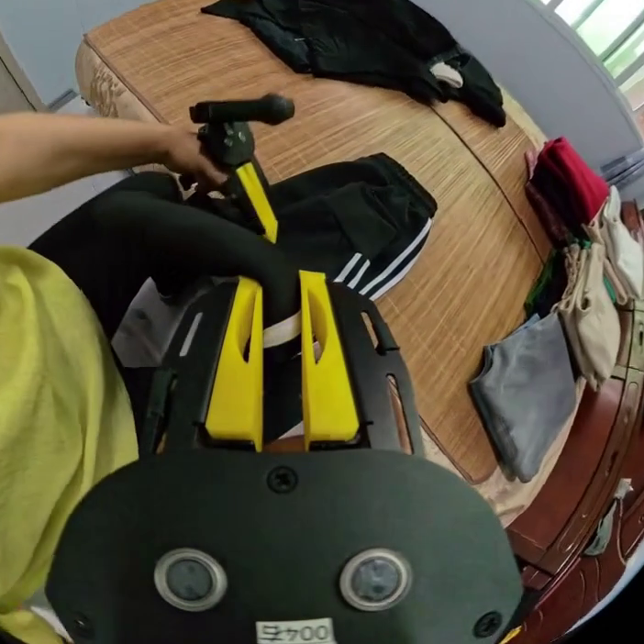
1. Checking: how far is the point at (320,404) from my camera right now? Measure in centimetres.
Approximately 7.1 cm
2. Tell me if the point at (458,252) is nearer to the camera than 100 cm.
Yes
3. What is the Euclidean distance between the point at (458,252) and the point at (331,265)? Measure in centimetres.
Approximately 32.7 cm
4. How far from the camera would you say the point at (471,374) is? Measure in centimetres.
Approximately 51.2 cm
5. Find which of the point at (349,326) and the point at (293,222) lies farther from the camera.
The point at (293,222)
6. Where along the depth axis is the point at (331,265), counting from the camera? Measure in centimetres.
Approximately 40.4 cm
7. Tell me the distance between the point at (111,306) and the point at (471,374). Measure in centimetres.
Approximately 69.4 cm
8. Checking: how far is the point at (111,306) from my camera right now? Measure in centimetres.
Approximately 31.1 cm
